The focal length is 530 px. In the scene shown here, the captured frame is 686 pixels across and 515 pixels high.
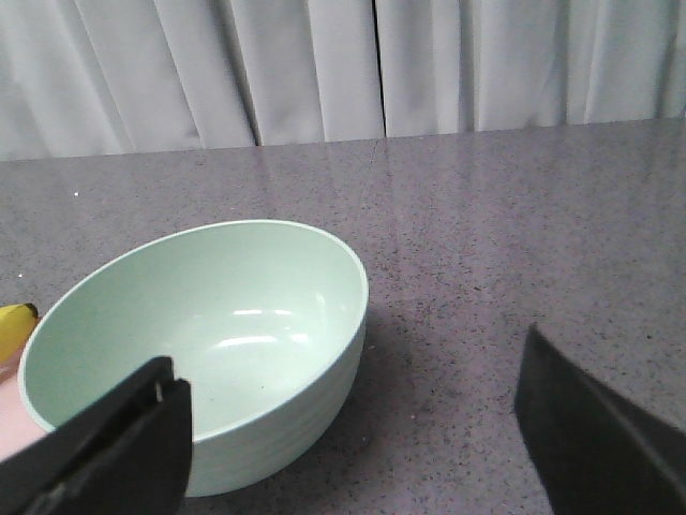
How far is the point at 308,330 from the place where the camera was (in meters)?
0.39

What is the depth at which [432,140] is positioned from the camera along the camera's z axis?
735mm

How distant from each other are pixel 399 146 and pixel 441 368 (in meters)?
0.42

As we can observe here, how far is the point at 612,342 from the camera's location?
380mm

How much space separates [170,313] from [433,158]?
41.5cm

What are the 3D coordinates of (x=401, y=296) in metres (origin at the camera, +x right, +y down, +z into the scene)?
(0.053, 0.044, 0.454)

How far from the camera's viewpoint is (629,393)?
13.43 inches

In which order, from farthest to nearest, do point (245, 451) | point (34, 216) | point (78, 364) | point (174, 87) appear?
point (174, 87) > point (34, 216) > point (78, 364) > point (245, 451)

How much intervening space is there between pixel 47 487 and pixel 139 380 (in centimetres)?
3.2

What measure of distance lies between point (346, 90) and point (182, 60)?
23.2 cm

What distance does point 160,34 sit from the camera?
730 mm

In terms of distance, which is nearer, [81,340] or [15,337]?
[81,340]

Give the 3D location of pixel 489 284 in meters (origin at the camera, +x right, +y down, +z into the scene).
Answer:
(0.128, 0.034, 0.453)

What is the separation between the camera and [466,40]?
0.68 metres

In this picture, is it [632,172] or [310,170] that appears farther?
[310,170]

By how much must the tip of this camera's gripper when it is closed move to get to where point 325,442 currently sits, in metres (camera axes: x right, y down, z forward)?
(-0.012, 0.094, 0.223)

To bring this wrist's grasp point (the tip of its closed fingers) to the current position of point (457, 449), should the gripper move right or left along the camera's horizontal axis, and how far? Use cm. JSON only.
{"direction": "right", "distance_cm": 6.8}

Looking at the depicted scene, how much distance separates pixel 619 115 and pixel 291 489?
640mm

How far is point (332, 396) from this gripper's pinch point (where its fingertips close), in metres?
0.17

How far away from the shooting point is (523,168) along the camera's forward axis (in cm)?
62.4

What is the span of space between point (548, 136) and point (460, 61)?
151 mm

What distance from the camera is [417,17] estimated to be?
0.67 m

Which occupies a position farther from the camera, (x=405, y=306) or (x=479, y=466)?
(x=405, y=306)

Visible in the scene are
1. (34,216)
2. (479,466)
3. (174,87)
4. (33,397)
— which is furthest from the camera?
(174,87)

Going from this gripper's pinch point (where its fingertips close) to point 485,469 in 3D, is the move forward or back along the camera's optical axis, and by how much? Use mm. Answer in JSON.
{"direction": "forward", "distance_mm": 193}

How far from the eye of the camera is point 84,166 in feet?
2.72

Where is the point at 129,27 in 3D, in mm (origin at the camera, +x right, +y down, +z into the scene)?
(-289, -298, 729)
